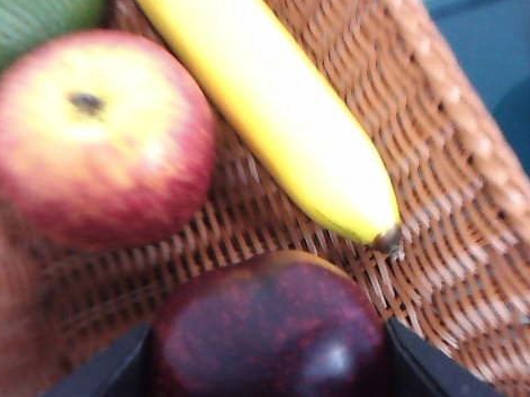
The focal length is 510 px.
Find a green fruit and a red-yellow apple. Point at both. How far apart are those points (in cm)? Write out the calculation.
Green fruit: at (8, 5), depth ≈ 17.5 cm
Red-yellow apple: at (98, 134), depth ≈ 14.4 cm
Offset across the image ≈ 6.4 cm
Depth offset = 17.5 − 14.4 = 3.1 cm
Straight-line distance = √(offset across the image² + depth offset²) = √(6.4² + 3.1²) = 7.1 cm
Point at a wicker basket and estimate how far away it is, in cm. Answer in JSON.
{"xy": [464, 225], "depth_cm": 17.3}
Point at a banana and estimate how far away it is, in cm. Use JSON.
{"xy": [261, 100], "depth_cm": 18.2}
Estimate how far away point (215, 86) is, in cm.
18.6
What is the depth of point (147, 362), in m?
0.113
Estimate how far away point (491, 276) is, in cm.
17.0
